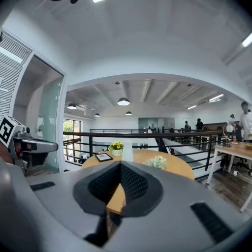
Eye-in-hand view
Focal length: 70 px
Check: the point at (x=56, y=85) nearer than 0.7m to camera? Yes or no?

no

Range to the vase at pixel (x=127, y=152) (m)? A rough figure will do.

0.5m

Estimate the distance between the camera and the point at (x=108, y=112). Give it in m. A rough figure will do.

6.2m

